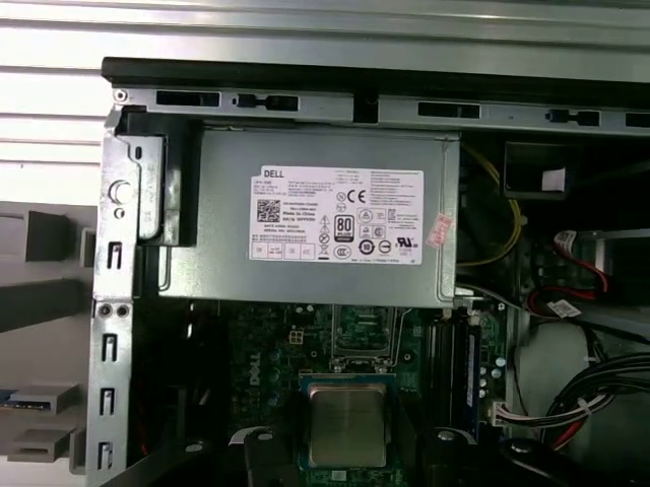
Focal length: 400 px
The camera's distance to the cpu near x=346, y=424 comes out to 5.9 inches.
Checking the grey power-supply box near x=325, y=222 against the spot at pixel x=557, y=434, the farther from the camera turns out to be the spot at pixel x=557, y=434.
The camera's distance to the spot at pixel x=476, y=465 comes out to 3.8 inches.
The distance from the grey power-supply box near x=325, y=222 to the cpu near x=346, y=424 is 3.3 inches.
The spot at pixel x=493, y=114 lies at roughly 6.8 inches from the camera.
